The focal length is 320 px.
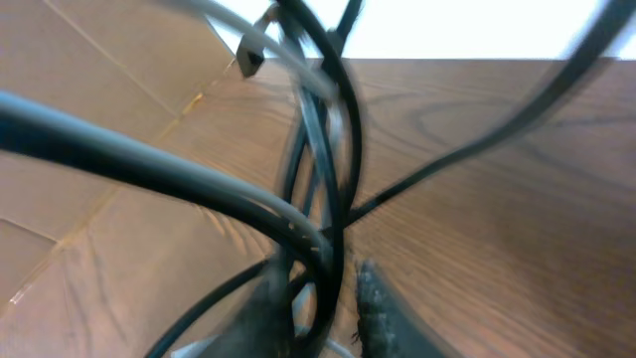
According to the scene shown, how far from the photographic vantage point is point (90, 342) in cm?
45.6

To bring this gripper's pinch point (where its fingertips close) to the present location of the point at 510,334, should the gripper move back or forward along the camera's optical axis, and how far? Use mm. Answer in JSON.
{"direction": "forward", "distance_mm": 124}

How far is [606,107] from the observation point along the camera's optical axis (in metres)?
0.274

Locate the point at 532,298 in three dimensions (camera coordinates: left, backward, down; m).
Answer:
(-0.152, -0.224, 0.085)

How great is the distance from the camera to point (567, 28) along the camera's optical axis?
0.988 feet

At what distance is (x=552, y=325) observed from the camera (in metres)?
0.210

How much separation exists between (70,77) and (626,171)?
0.857 metres

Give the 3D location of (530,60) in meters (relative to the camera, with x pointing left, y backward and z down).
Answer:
(-0.233, -0.346, -0.127)

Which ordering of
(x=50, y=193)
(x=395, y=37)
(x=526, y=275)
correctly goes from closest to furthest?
(x=526, y=275), (x=395, y=37), (x=50, y=193)

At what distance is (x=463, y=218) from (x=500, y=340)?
99 mm

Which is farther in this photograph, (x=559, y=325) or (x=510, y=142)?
(x=510, y=142)

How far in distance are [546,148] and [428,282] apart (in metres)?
0.157

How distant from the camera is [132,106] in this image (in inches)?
28.68

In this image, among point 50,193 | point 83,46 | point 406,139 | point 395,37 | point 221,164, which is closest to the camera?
point 406,139

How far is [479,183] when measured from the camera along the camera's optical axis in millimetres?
294

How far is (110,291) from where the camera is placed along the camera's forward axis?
1.659 ft

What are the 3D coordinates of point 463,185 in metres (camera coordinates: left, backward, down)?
(-0.139, -0.302, 0.007)

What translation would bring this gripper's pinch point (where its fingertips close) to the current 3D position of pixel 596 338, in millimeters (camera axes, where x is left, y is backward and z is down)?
(-173, -102, 64)

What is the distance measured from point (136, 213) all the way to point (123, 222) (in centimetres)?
3.4

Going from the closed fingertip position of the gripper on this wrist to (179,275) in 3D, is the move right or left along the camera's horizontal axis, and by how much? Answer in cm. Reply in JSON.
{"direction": "left", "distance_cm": 18.6}

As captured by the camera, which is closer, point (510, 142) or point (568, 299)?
point (568, 299)

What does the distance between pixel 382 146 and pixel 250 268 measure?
0.695ft

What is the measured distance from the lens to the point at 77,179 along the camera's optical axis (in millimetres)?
707

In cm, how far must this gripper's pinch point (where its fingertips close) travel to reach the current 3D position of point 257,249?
31.0

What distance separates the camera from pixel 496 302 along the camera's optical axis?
23.4cm

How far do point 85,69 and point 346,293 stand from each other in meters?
0.698
